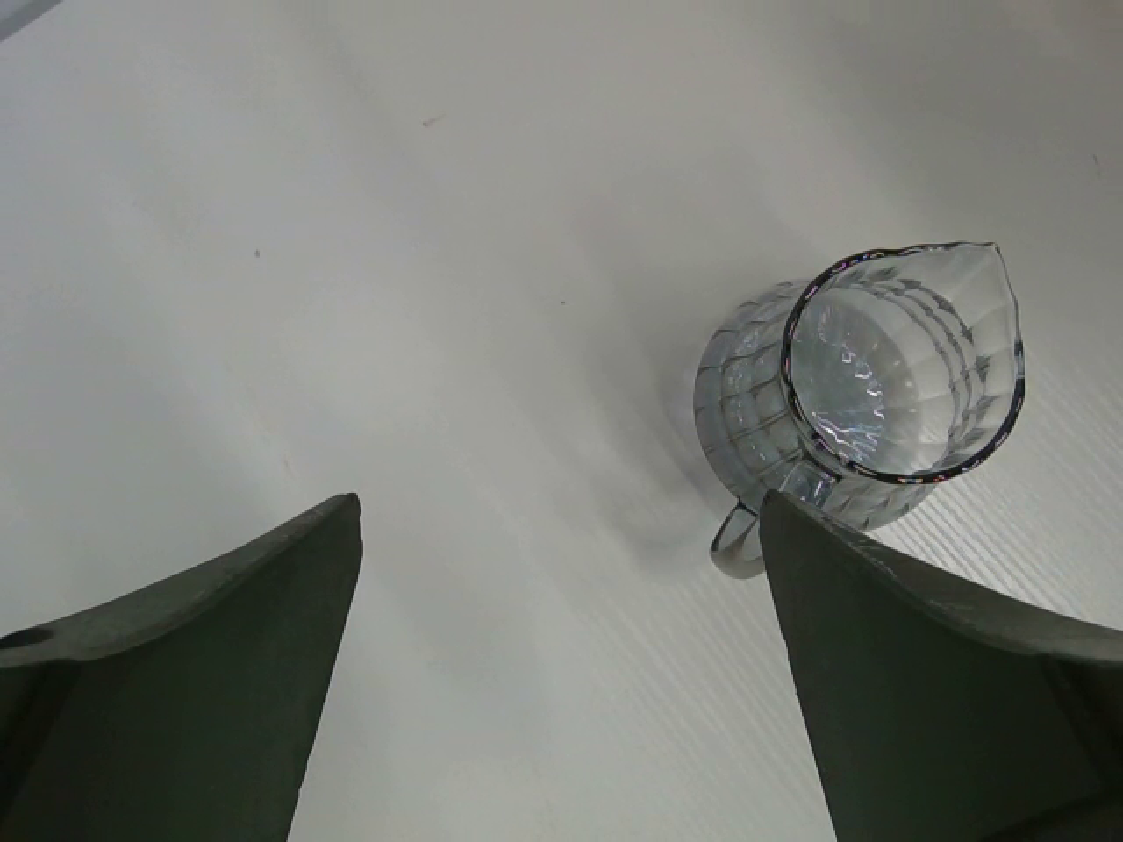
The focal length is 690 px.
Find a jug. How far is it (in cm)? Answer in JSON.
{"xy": [855, 386], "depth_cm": 30.5}
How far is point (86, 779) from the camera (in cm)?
6.6
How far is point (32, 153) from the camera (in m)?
0.340
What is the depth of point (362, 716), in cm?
29.4
